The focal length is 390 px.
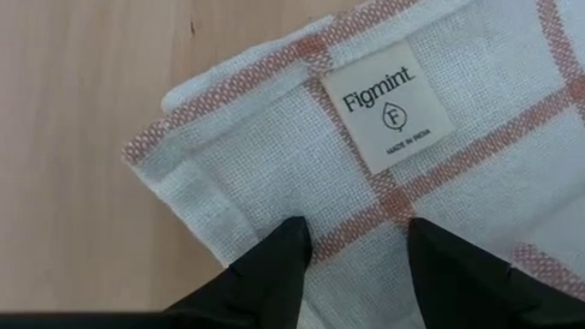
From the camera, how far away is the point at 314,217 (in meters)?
0.109

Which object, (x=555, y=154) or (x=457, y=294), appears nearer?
(x=457, y=294)

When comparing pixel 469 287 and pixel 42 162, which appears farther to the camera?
pixel 42 162

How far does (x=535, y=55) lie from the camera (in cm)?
11.1

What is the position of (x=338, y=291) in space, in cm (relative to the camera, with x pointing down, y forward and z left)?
(3.6, 11.0, -1.3)

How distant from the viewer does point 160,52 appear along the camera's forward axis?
0.323ft

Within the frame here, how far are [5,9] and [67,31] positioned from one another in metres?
0.014

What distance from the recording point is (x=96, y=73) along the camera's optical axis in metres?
0.097

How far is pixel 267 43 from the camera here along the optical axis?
10.2 cm

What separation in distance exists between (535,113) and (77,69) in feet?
0.408

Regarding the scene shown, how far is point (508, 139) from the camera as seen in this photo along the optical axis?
0.110m

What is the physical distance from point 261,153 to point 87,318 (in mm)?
74

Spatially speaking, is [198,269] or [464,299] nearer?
[464,299]

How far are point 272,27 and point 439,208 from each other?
68mm

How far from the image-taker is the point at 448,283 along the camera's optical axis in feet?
0.255

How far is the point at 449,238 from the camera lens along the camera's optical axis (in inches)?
3.50

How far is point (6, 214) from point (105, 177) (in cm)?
2.4

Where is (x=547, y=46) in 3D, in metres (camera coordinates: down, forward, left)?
(-0.036, 0.111, -0.076)

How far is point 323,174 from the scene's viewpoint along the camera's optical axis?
0.357 feet

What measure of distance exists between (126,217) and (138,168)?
0.041 feet

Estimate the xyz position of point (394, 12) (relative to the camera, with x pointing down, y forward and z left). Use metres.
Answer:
(-0.042, 0.106, -0.028)
